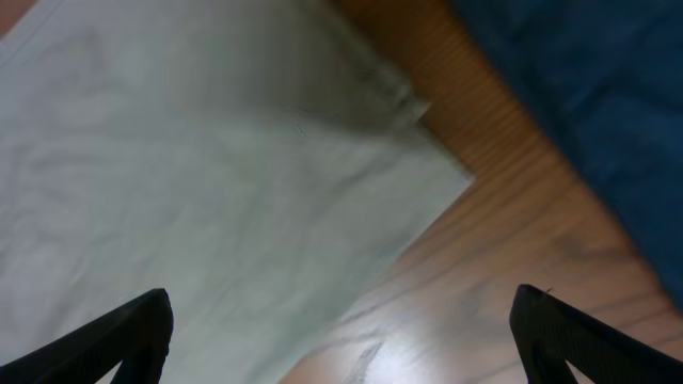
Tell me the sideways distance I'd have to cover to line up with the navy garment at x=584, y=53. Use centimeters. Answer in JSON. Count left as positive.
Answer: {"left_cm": -14.2}
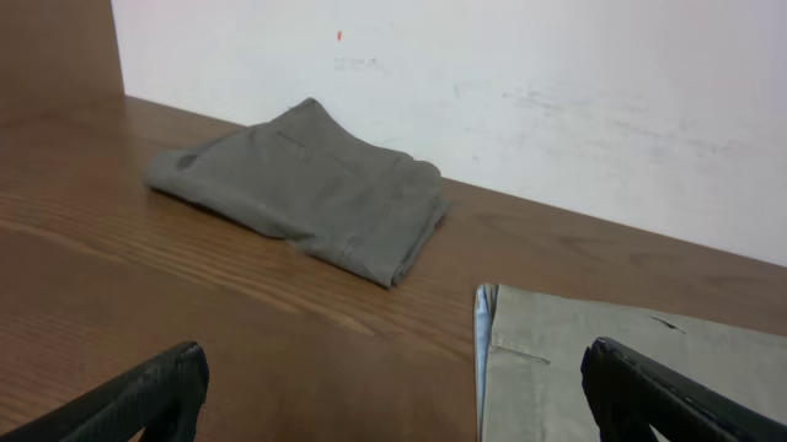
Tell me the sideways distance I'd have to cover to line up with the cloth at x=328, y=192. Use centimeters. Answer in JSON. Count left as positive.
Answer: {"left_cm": 7.5}
